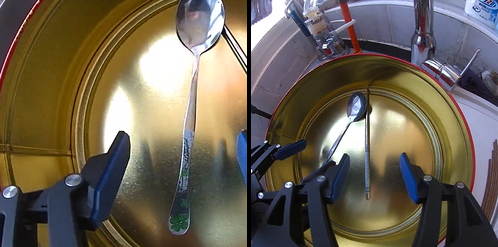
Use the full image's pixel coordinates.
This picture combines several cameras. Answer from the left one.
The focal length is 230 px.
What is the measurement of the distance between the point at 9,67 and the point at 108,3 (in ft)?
0.295

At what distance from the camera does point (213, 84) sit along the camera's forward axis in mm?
152

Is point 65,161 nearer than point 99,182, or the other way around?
point 99,182

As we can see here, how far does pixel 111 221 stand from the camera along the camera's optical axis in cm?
15.9

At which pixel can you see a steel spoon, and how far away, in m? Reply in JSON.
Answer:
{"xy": [193, 81], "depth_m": 0.155}

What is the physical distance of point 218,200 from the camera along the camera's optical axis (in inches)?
5.58

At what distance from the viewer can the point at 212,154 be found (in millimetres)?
146

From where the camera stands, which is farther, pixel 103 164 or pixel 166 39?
pixel 166 39

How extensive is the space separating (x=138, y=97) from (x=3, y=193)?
0.381ft

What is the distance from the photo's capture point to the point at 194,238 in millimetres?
142

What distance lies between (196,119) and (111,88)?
68 millimetres

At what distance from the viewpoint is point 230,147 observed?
144 mm

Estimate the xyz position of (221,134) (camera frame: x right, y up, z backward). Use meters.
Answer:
(0.067, -0.009, -0.146)

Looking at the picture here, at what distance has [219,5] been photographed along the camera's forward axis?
13.2 centimetres

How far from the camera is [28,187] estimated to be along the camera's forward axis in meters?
0.113

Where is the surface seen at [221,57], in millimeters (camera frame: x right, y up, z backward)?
(73, 48, -152)

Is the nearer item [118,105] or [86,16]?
[86,16]

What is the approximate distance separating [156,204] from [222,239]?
0.055 m

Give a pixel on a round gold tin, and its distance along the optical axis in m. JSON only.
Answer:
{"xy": [37, 67], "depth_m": 0.121}
